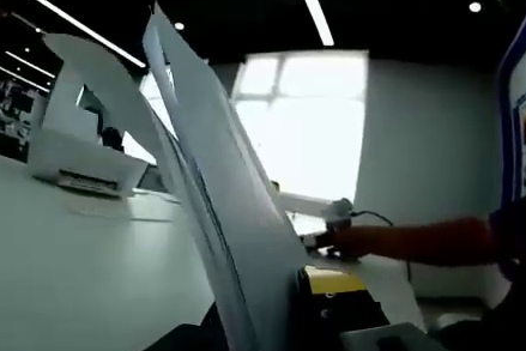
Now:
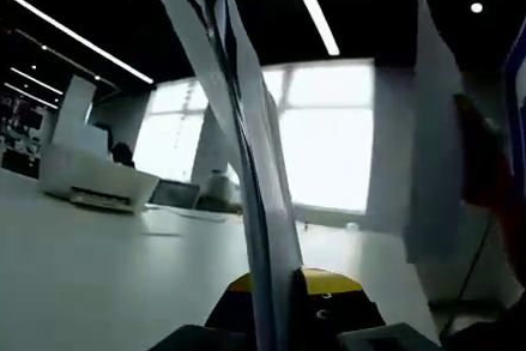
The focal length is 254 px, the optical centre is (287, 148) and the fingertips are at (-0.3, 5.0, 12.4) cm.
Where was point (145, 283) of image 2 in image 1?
[136, 271]
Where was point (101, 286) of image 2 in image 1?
[89, 273]
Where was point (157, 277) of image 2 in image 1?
[148, 264]
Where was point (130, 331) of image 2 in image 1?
[120, 320]
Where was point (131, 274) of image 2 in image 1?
[121, 262]
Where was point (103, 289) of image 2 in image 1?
[91, 276]
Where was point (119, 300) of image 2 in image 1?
[108, 287]
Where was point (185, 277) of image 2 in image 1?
[175, 264]
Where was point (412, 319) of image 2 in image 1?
[409, 317]
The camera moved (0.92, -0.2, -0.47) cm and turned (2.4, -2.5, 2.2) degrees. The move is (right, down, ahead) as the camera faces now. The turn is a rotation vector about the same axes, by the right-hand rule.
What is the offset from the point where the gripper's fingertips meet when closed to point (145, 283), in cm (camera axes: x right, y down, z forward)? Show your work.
Match in image 1: (136, 271)
Lens distortion: too large to triangulate
Estimated depth ~ 23.6 cm
Right of the camera ~ -17.1 cm
Down from the camera ~ 16.1 cm
From the fingertips = (right, down, depth) - fingertips = (-17.1, 16.1, 23.6) - (-0.3, 5.0, 12.4) = (-16.8, 11.1, 11.2) cm
Is that point where the fingertips would close? no
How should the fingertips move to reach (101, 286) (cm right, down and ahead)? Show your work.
Match in image 1: (89, 273)
Lens distortion: too large to triangulate
Estimated depth ~ 17.9 cm
Right of the camera ~ -19.5 cm
Down from the camera ~ 14.4 cm
From the fingertips = (right, down, depth) - fingertips = (-19.5, 14.4, 17.9) - (-0.3, 5.0, 12.4) = (-19.2, 9.4, 5.5) cm
Is that point where the fingertips would close? no
